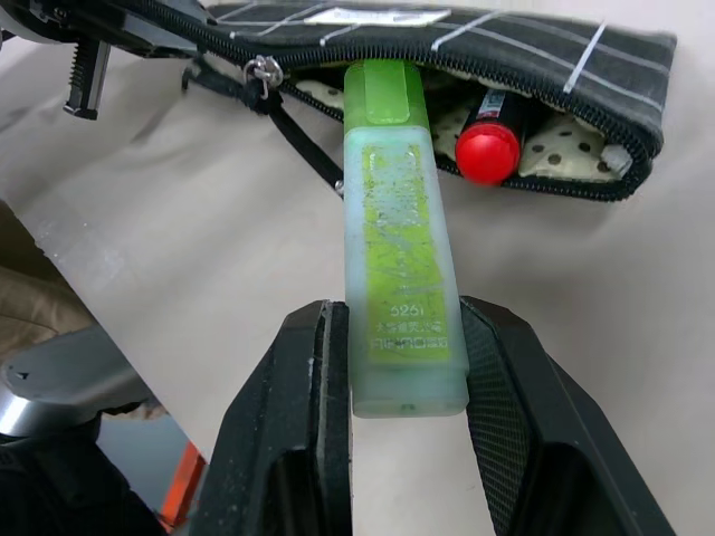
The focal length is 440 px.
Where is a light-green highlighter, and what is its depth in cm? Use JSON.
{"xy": [396, 225], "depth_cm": 10.2}
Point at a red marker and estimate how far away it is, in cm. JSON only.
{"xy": [487, 151], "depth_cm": 12.6}
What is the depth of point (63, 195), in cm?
27.2
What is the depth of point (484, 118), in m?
0.127
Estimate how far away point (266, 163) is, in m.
0.234
